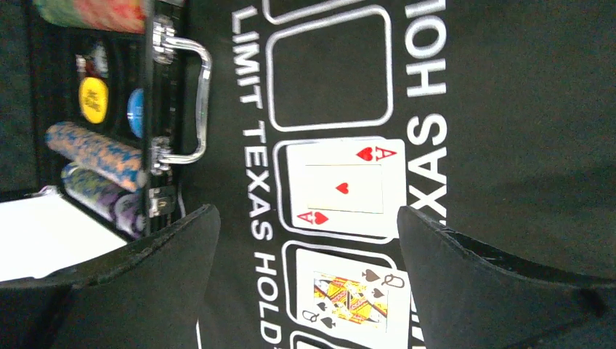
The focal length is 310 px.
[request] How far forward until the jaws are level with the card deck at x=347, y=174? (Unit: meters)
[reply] Approx. 0.056 metres.
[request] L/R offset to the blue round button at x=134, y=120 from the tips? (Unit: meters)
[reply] Approximately 0.169 metres to the left.
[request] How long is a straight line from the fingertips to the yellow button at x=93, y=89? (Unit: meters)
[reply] The yellow button at x=93, y=89 is 0.325 metres away.
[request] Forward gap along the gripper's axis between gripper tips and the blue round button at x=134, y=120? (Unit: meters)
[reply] 0.153 metres along the approach axis.
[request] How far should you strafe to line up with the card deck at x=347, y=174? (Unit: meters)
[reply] 0.028 metres to the right, more or less.
